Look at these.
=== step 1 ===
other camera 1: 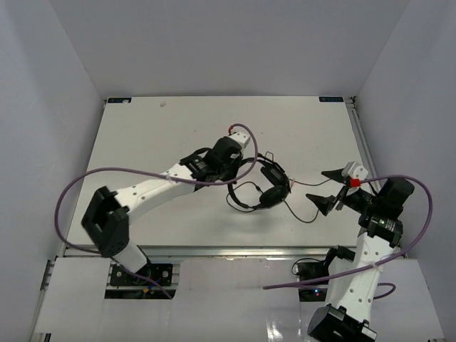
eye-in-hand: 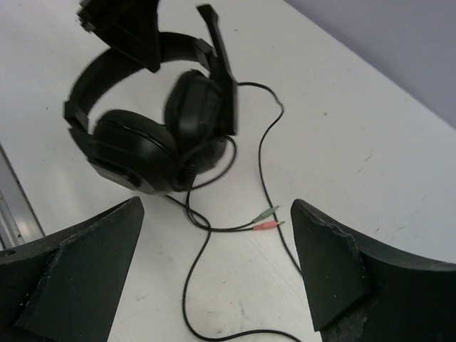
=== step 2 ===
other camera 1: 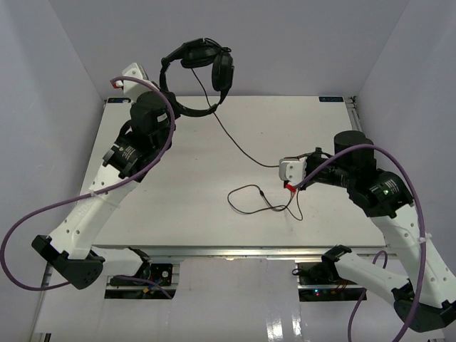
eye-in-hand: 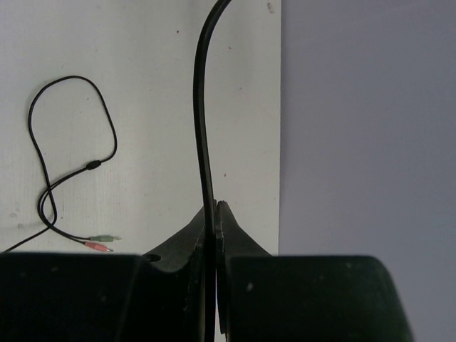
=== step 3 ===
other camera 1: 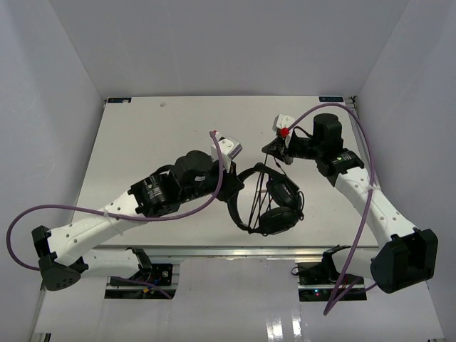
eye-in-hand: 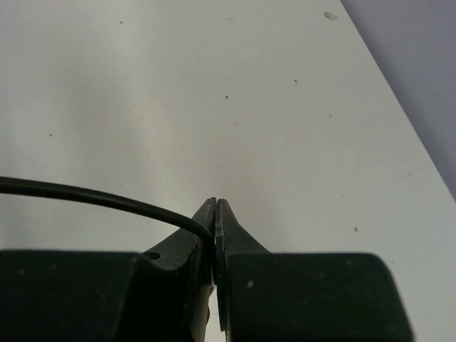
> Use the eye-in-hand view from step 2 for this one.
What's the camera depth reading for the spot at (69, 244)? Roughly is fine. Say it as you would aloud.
Thirty-nine centimetres
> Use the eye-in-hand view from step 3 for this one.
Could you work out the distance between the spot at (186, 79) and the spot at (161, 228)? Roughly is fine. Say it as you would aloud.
Twenty-five centimetres
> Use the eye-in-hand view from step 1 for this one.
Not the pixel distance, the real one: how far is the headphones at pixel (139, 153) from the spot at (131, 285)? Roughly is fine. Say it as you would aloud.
Nineteen centimetres
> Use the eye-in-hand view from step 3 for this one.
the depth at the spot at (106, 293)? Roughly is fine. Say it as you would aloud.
Three centimetres
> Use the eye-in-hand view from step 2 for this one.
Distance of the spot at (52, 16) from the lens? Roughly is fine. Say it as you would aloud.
Thirty-seven centimetres
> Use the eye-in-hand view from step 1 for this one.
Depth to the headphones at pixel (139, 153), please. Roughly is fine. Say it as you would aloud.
Twenty-two centimetres
